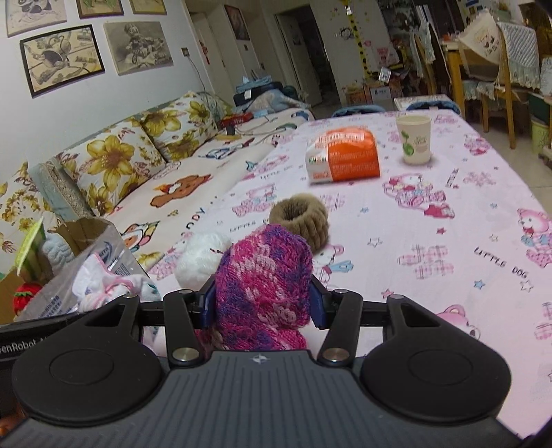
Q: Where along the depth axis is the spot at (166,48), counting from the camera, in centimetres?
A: about 148.4 centimetres
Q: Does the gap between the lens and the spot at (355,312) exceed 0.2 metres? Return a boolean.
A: false
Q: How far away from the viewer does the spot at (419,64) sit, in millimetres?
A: about 1755 millimetres
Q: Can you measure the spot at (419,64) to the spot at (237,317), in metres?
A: about 2.660 metres
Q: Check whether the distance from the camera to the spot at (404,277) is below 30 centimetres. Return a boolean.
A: true
